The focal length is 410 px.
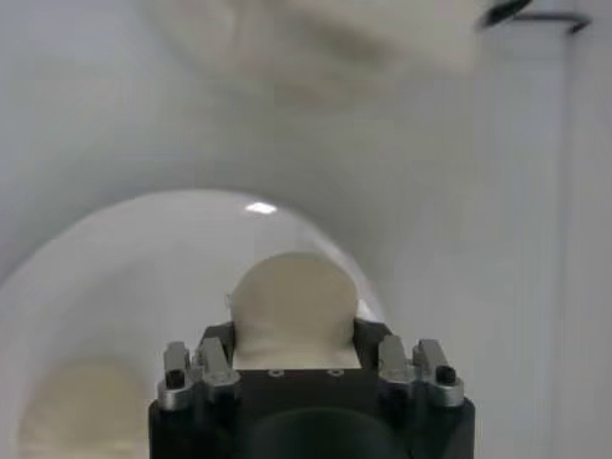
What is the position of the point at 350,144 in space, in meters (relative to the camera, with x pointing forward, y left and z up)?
(0.363, -0.038, 0.074)

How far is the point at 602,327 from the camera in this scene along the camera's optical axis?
419mm

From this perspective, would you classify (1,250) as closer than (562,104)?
Yes

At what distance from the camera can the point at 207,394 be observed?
0.148m

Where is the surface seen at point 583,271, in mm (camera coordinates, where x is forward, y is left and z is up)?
(439, -285, -43)

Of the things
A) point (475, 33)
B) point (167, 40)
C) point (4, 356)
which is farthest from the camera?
point (475, 33)

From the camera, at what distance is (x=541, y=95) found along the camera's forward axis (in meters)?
0.448

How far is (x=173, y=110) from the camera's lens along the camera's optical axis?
1.008 feet

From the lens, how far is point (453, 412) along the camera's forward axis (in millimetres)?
149

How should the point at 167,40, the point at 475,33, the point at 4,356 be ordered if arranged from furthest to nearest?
the point at 475,33
the point at 167,40
the point at 4,356

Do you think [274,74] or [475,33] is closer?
[274,74]

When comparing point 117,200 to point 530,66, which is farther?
point 530,66

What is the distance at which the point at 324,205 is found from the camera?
351mm

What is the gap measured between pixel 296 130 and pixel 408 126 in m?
0.111

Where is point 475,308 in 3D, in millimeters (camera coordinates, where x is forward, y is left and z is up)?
(406, -163, -77)

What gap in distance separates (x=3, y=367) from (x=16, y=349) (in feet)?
0.042

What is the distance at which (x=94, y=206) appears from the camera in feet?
0.928

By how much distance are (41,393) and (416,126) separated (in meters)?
0.369

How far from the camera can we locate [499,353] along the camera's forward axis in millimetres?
416

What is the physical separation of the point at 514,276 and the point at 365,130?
214mm

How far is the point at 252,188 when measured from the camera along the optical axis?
0.328 m

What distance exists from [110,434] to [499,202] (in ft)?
1.307

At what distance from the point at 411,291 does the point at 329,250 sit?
0.105 m
